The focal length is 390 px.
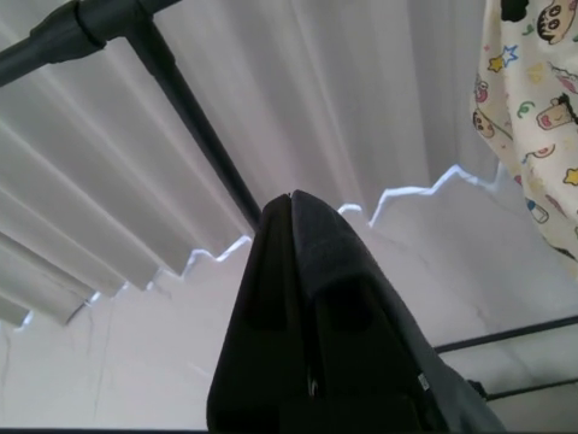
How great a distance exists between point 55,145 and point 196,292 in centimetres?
72.4

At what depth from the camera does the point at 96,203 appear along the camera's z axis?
122.1cm

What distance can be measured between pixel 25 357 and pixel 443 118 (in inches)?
72.83

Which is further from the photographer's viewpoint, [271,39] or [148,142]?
[148,142]

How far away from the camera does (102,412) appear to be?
132.0 cm

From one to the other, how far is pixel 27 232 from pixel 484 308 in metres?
1.468

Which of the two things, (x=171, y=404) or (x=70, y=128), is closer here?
(x=70, y=128)

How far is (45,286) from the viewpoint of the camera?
150.9cm

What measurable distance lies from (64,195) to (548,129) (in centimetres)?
123.9

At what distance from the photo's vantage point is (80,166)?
112.4 centimetres

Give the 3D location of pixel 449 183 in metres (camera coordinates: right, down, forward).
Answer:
(0.561, -0.115, 1.413)

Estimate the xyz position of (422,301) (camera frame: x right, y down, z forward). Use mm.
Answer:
(403, 260, 1220)

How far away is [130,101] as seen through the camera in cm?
101.0

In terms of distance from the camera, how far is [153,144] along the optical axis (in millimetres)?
1131

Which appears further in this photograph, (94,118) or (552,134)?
(94,118)

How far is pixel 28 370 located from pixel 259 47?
1.558 metres

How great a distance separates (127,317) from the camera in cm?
151.8

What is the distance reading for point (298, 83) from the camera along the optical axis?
1.058 m

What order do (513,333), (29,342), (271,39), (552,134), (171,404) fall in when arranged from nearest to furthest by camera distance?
(552,134)
(271,39)
(513,333)
(171,404)
(29,342)

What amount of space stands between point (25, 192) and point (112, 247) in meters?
0.368

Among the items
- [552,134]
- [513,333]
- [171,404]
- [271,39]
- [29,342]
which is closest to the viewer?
[552,134]

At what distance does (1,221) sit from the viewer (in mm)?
1200

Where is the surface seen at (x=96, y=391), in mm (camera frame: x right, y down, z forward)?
(-705, 641, 1372)
